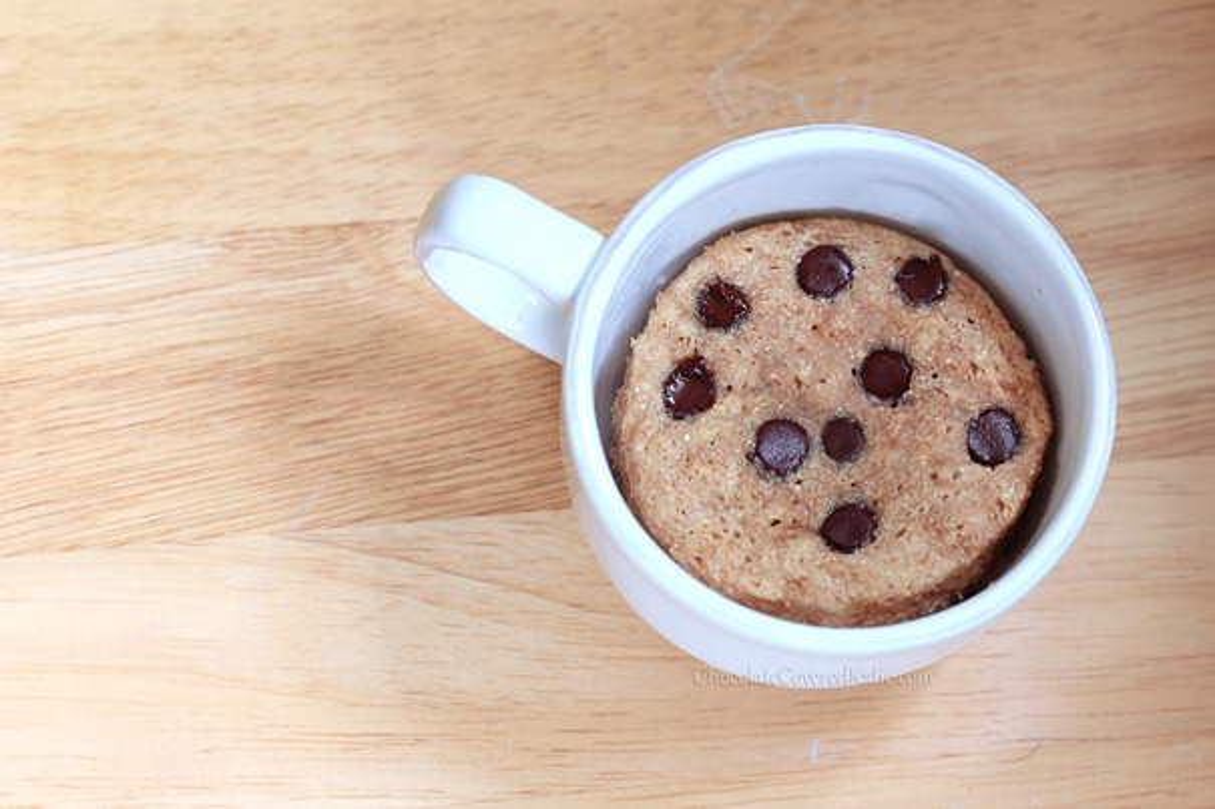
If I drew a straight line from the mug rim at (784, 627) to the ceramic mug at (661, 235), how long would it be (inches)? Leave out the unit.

3.0

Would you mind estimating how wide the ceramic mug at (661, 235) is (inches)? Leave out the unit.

3.8

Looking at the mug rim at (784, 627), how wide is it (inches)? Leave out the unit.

3.6

